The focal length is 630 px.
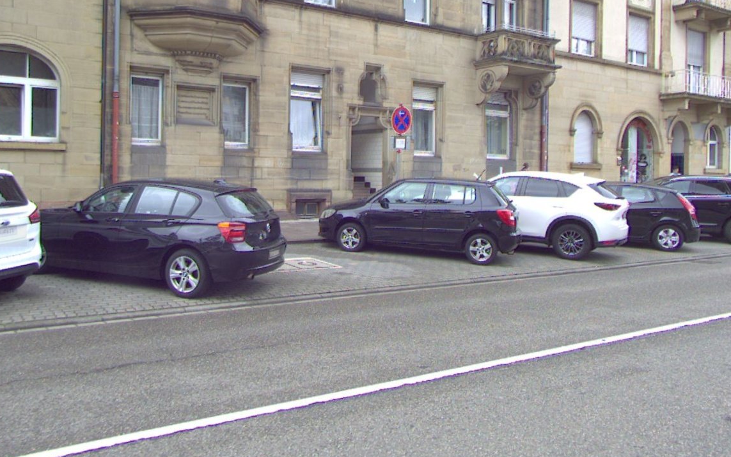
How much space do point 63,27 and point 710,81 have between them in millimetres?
27653

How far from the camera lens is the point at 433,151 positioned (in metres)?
19.5

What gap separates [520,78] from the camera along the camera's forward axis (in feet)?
70.5

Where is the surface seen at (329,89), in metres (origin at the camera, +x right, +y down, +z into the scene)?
(-0.98, -3.58, 16.68)

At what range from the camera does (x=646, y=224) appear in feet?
51.9

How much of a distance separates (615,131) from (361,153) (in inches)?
448

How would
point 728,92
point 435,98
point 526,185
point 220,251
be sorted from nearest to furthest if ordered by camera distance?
point 220,251
point 526,185
point 435,98
point 728,92

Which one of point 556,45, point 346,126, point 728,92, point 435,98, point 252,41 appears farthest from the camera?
point 728,92

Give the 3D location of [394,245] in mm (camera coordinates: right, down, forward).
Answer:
(543, 323, 13005)

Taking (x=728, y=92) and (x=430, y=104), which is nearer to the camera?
(x=430, y=104)

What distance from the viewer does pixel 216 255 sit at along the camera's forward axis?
25.2 feet

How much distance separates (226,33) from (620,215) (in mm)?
9118

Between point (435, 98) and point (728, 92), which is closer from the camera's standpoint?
point (435, 98)

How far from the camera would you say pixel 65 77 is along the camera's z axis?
1235 centimetres

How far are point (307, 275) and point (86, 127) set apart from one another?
655cm

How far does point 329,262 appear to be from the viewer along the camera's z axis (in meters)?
10.8

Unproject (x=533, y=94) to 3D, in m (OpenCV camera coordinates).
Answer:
(5.43, -4.24, 21.37)

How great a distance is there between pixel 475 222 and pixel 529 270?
121 cm

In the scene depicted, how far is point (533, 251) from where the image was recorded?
13511mm

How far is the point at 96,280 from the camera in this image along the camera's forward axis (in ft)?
27.0

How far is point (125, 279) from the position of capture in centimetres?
835

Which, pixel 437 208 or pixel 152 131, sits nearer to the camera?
pixel 437 208

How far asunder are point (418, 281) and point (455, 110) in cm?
1099
